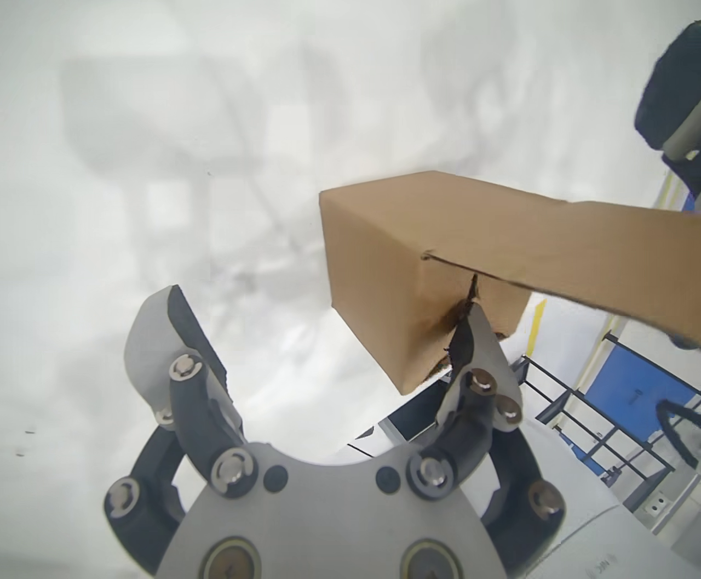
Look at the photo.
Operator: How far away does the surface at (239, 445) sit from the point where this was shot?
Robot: 6.8 cm
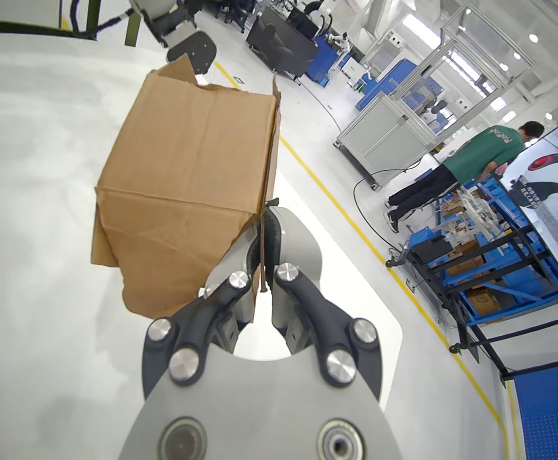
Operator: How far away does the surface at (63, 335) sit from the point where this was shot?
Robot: 21.0 cm
